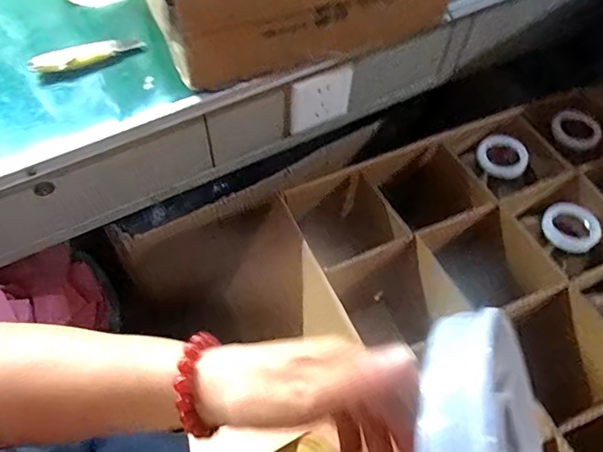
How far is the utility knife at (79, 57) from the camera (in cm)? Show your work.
Edges: (29, 69), (142, 41)
Real size parallel to the image plane ≈ 12.2 cm
Size in pixels = sqrt((142 - 29)^2 + (69 - 41)^2) = 116 px
Focal length ≈ 510 px
Distance = focal length * real size / size in pixels = 510 * 12.2 / 116 = 53.6 cm
